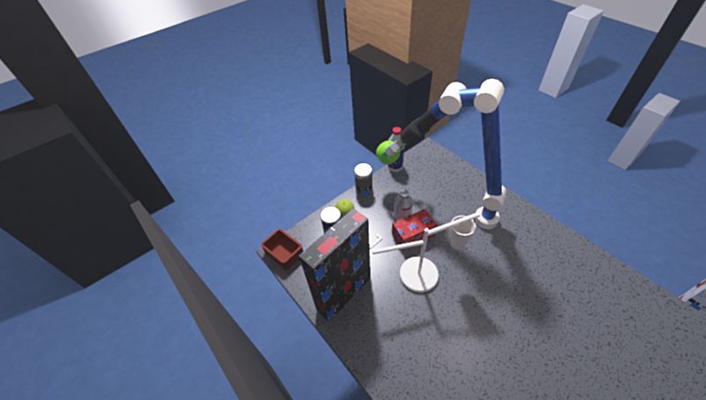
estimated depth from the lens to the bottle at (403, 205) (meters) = 1.2
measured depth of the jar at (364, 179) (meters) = 1.3
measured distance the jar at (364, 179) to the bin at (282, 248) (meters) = 0.4
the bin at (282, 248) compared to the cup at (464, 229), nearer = cup
